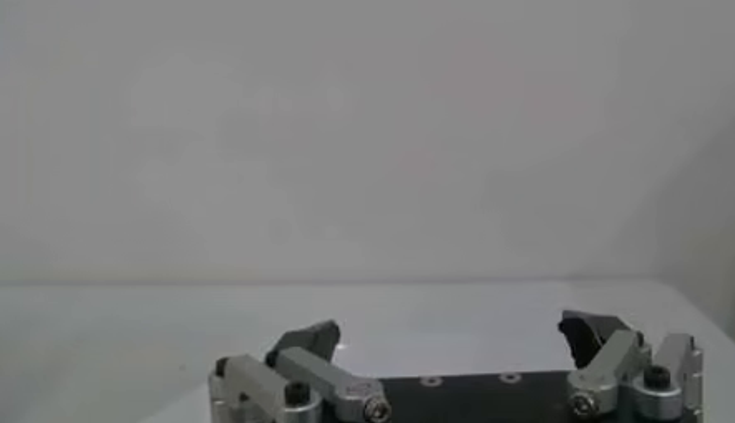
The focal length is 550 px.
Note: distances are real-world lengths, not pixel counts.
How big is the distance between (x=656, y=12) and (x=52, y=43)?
21.52 inches

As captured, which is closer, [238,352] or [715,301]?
[238,352]

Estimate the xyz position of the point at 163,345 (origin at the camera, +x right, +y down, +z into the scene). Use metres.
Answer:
(-0.160, 0.106, 0.452)

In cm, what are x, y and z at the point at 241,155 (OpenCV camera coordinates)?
(-11.9, -5.4, 53.6)

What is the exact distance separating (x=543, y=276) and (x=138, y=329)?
0.373 meters

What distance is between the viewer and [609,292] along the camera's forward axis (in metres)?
0.498

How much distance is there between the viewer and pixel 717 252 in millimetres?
503

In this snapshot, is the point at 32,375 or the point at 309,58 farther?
the point at 309,58

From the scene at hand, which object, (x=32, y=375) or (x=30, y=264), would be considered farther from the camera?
(x=30, y=264)

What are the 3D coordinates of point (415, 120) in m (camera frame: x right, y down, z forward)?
(0.046, -0.085, 0.507)

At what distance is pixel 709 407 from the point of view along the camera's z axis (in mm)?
326

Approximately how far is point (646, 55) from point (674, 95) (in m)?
0.046

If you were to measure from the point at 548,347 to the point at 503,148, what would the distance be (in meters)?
0.189

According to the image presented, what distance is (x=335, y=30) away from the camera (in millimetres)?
493

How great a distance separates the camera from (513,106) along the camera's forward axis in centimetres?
49.2

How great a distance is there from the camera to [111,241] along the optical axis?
0.575m

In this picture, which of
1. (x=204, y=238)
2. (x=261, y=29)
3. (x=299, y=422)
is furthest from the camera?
(x=204, y=238)

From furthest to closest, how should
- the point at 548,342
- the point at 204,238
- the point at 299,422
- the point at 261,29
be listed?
the point at 204,238 → the point at 261,29 → the point at 548,342 → the point at 299,422

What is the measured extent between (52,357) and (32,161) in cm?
21.5

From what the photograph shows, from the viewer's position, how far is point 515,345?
0.413 m

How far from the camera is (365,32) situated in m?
0.490

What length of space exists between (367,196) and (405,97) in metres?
0.102

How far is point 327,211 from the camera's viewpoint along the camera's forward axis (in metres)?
0.542
